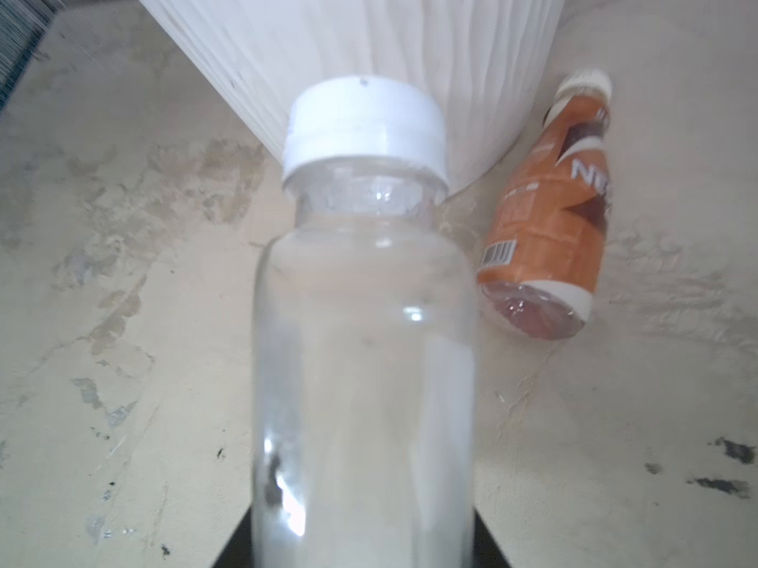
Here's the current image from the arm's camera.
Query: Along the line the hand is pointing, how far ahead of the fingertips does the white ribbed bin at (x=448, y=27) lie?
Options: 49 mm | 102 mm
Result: 102 mm
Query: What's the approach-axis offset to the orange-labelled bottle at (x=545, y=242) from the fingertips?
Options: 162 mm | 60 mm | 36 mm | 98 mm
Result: 98 mm
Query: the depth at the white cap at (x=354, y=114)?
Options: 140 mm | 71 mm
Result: 71 mm
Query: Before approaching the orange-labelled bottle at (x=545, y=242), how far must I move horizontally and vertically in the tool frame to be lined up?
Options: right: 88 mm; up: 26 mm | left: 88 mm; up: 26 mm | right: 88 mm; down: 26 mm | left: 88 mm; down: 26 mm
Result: right: 88 mm; up: 26 mm
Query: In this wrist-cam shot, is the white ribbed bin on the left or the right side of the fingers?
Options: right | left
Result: right
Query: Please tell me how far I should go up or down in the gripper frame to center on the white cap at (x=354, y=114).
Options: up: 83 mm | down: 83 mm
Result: up: 83 mm
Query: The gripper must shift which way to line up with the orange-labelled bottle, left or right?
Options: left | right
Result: right
